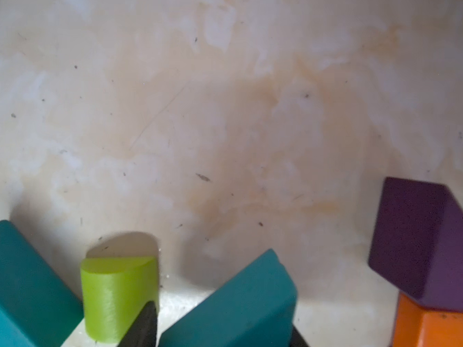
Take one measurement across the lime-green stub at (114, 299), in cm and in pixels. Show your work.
Real size ≈ 3.3 cm
Edges: (83, 301), (158, 297)
Apparent size = √((158 − 83)² + (301 − 297)²) = 75 px
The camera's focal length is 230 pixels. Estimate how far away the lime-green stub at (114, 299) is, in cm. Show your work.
Depth = focal length × real size ÷ apparent size = 230 × 3.3 ÷ 75 = 10.1 cm
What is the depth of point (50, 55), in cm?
10.6
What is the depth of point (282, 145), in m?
0.11
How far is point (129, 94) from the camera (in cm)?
10.7
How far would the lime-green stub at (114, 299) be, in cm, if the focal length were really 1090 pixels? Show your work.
Depth = focal length × real size ÷ apparent size = 1090 × 3.3 ÷ 75 = 48.0 cm
